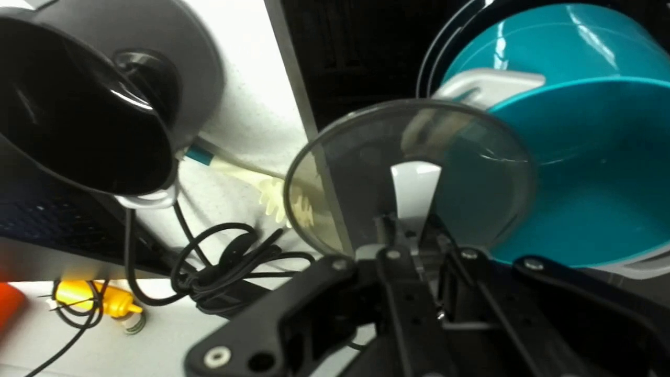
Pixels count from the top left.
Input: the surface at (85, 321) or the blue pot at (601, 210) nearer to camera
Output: blue pot at (601, 210)
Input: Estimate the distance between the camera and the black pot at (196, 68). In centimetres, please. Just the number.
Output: 22.9
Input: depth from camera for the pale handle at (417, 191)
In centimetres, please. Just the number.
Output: 16.4
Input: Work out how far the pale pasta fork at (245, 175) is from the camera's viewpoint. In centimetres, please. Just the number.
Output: 31.5
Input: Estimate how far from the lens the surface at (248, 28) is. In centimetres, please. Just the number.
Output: 23.2
